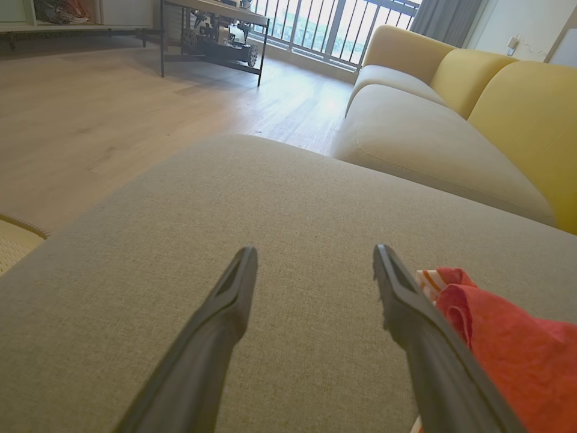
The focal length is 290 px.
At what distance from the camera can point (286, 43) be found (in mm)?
3784

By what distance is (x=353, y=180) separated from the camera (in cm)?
43.6

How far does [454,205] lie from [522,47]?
2150 millimetres

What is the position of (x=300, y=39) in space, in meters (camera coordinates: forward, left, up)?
(3.726, -0.159, 2.211)

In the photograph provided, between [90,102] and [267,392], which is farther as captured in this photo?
[90,102]

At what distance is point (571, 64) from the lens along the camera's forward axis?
4.273ft

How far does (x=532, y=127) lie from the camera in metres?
0.94

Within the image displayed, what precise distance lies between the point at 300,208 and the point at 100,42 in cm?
279.6

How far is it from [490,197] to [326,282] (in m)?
0.61

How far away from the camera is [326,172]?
439 mm

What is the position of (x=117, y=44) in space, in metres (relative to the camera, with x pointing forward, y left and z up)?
(2.390, 1.323, 1.337)

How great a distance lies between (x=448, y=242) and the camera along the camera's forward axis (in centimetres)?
33.6

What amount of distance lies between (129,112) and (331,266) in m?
1.47

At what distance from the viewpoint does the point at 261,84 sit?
2422mm

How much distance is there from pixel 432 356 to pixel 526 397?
0.18 metres

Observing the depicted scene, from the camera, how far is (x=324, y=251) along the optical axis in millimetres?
282

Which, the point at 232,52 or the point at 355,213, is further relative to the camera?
the point at 232,52

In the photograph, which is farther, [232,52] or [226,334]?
[232,52]

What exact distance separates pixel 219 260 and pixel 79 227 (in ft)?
0.45

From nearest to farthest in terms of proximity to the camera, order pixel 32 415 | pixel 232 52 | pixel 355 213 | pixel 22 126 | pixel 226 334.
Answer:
pixel 226 334 < pixel 32 415 < pixel 355 213 < pixel 22 126 < pixel 232 52

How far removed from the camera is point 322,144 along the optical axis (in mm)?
1667

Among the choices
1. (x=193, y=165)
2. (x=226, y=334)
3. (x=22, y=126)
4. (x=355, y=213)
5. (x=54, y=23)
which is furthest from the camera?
(x=54, y=23)

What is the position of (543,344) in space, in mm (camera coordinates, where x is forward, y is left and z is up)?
(185, -181, -91)
